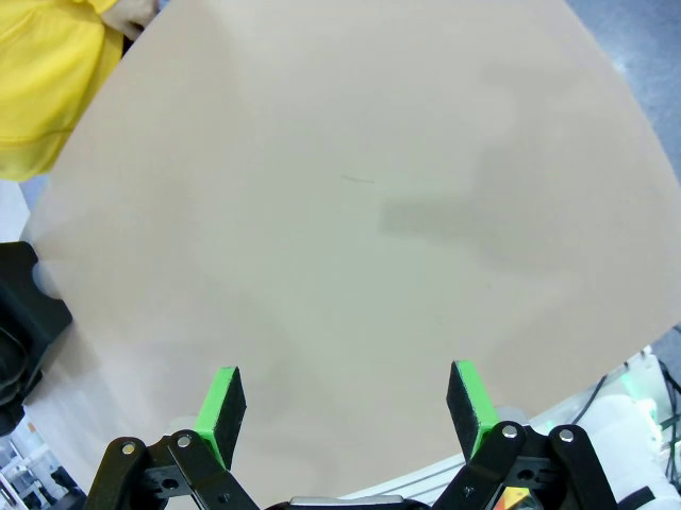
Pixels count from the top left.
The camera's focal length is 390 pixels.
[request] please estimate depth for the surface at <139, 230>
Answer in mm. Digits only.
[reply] 414
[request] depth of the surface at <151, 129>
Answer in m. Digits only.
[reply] 0.379
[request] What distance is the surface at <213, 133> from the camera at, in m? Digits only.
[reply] 0.361
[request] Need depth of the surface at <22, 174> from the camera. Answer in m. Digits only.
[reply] 0.464
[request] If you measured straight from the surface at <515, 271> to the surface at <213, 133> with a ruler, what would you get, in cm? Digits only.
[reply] 31.7
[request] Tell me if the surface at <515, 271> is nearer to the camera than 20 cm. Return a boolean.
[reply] False
